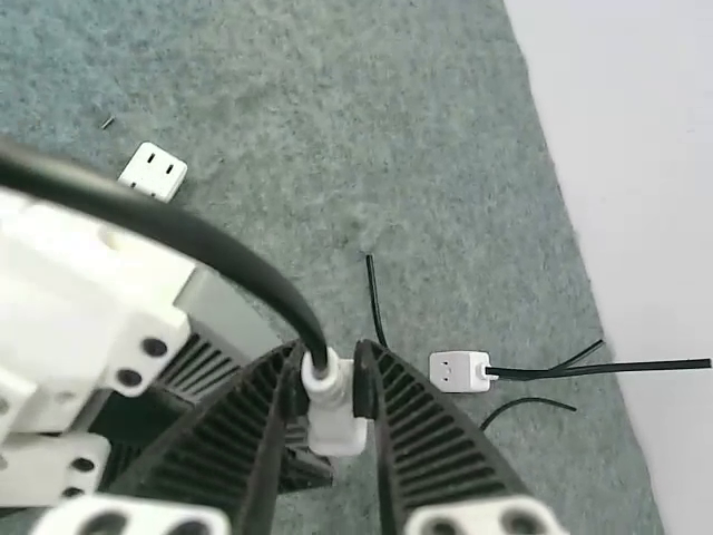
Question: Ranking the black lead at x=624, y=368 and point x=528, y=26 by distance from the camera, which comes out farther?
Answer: Point x=528, y=26

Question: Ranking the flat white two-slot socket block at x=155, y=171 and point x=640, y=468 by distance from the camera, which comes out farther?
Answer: Point x=640, y=468

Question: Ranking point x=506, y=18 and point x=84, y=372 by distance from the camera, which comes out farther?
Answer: Point x=506, y=18

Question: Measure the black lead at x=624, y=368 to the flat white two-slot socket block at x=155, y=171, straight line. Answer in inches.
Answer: 12.1 inches

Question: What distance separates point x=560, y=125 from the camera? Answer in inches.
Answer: 19.9 inches

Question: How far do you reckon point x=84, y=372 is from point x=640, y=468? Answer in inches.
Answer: 21.0 inches

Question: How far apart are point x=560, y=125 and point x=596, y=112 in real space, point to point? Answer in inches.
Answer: 1.5 inches

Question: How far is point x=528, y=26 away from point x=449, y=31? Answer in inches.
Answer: 3.7 inches

